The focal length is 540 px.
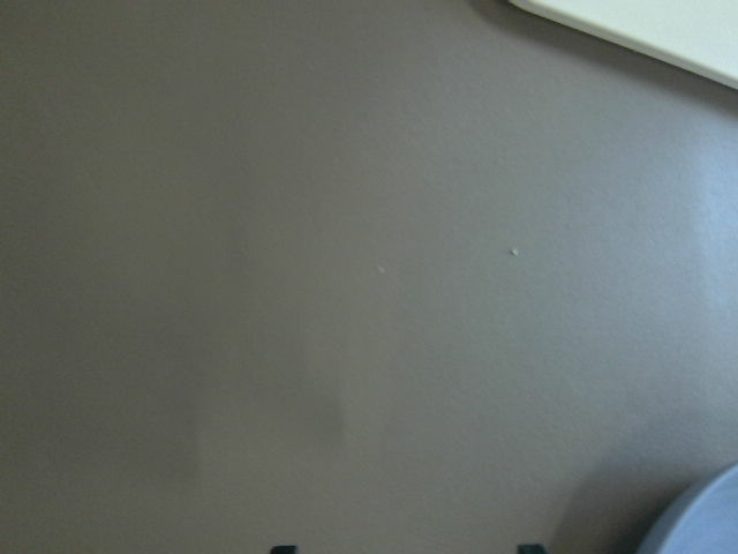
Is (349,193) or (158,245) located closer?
(158,245)

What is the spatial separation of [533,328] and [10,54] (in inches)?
9.26

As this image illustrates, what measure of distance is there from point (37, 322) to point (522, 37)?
0.816 feet

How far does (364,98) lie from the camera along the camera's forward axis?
235mm

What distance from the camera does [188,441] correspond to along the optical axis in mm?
193

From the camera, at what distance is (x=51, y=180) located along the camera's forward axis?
19.0 cm

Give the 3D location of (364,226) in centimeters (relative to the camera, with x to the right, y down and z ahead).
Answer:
(-0.2, -2.3, 22.6)

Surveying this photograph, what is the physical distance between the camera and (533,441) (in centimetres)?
23.9

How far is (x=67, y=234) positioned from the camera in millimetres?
189

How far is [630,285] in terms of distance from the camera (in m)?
0.270

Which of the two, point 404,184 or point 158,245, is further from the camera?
point 404,184

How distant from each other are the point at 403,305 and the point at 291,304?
48 millimetres

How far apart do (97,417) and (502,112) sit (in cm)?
21.5

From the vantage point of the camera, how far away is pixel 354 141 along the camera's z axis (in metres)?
0.230

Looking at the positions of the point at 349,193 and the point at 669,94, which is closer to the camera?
the point at 349,193

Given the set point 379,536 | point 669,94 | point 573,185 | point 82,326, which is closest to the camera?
point 82,326

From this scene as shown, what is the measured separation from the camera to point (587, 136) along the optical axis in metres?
0.273

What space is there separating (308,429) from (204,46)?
0.516 ft

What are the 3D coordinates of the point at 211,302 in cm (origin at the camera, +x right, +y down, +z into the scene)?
(-5.9, 0.9, 20.2)

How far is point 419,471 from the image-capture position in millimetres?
220

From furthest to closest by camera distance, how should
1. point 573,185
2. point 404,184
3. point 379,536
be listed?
point 573,185
point 404,184
point 379,536

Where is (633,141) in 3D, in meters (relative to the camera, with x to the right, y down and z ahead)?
(0.140, -0.073, 0.283)

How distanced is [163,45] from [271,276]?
0.326 feet
